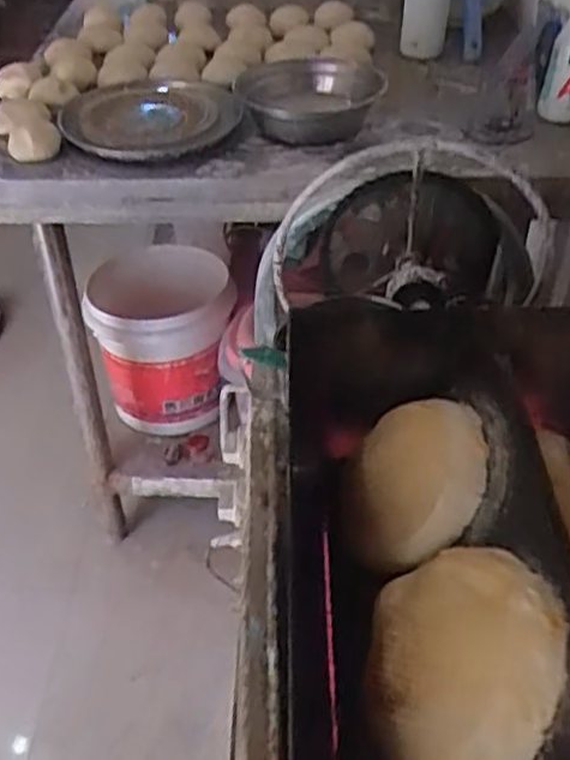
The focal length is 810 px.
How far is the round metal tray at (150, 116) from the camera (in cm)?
103.9
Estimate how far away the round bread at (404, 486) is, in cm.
58.1
